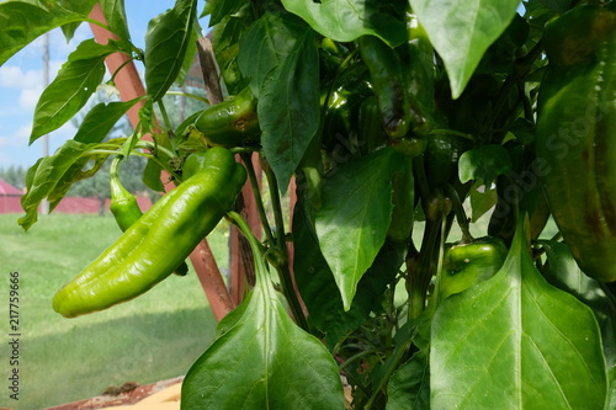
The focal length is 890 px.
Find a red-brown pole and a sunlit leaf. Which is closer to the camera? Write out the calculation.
Red-brown pole: at (132, 92), depth ≈ 86.5 cm
Sunlit leaf: at (263, 360), depth ≈ 47.4 cm
Comparison: 47.4 < 86.5
Closer: sunlit leaf
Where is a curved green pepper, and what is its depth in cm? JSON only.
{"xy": [157, 238], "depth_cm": 49.3}
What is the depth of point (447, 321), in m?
0.445
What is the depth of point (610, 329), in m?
0.494
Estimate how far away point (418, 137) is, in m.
0.441
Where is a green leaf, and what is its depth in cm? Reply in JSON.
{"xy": [516, 344], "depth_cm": 43.1}
